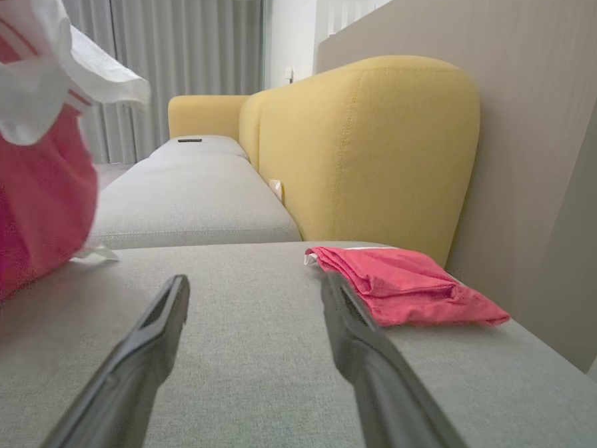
closer to camera (the spot at x=228, y=127 vs the spot at x=76, y=289) - the spot at x=76, y=289
extra depth of the spot at x=248, y=49 over the spot at x=575, y=314 - 2928 millimeters
camera range to the spot at x=139, y=15 - 3225 millimeters
